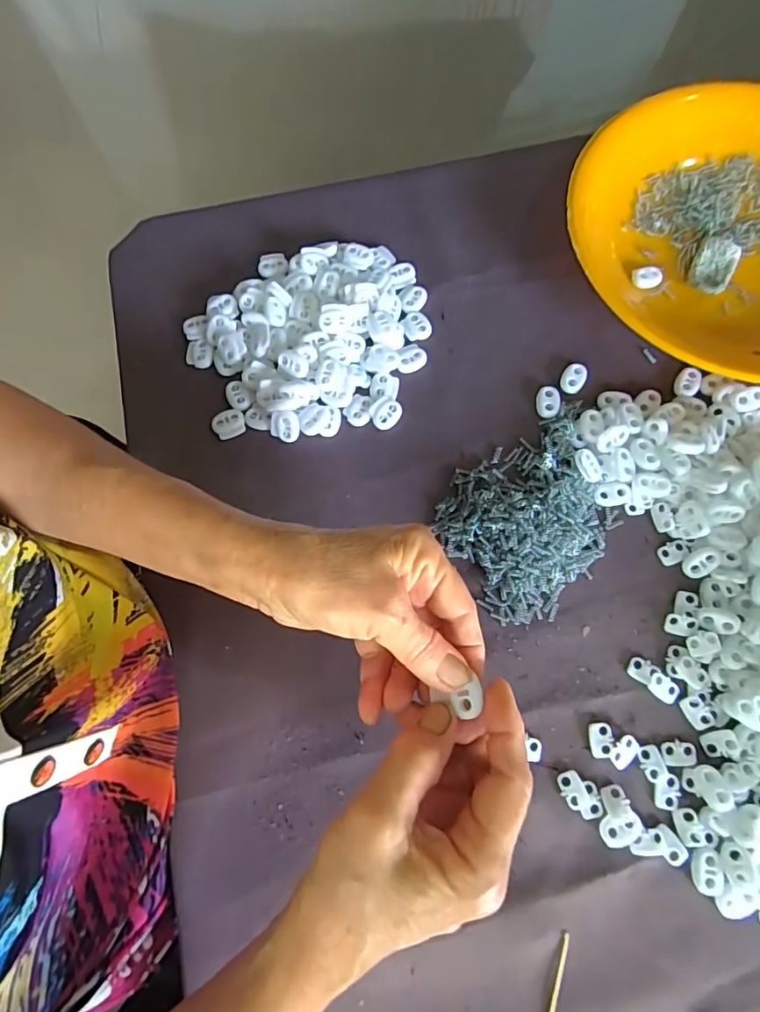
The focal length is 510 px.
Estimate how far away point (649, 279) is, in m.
0.357
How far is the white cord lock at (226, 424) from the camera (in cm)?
34.6
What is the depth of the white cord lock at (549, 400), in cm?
34.6
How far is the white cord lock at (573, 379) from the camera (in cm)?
35.0
